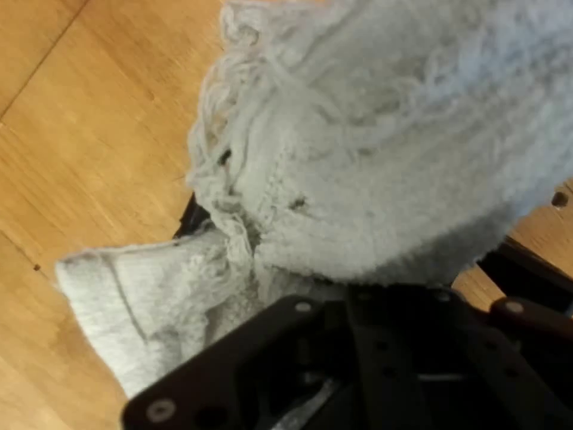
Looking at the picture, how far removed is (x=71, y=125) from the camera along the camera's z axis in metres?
0.307

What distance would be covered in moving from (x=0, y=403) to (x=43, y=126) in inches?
8.89

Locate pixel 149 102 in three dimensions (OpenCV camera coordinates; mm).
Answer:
(-91, -75, 295)

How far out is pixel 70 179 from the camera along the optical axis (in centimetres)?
31.4

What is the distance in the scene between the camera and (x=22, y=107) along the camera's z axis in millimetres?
311

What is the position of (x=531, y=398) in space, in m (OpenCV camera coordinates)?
(0.044, 0.033, 0.078)

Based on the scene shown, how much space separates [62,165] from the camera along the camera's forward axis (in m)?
0.313

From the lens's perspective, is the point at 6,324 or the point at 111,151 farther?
the point at 6,324

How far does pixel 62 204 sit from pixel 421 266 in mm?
276

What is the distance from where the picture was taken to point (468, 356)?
9.3cm

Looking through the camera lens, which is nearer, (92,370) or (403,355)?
(403,355)

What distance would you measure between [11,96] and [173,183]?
0.130 metres

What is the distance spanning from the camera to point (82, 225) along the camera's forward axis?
1.044 feet

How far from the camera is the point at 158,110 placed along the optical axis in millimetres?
294

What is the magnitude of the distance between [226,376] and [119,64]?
0.260 meters

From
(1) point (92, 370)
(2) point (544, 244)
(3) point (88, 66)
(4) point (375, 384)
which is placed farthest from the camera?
(1) point (92, 370)

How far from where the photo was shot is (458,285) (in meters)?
0.281

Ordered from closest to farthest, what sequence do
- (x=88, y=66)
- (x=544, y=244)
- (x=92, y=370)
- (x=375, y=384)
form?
(x=375, y=384) < (x=544, y=244) < (x=88, y=66) < (x=92, y=370)

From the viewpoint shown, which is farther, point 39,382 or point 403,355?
point 39,382

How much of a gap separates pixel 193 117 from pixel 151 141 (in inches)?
1.32

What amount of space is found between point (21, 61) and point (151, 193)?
126 mm

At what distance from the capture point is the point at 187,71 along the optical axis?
287mm

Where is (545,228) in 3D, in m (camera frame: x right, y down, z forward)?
(0.160, 0.008, 0.266)
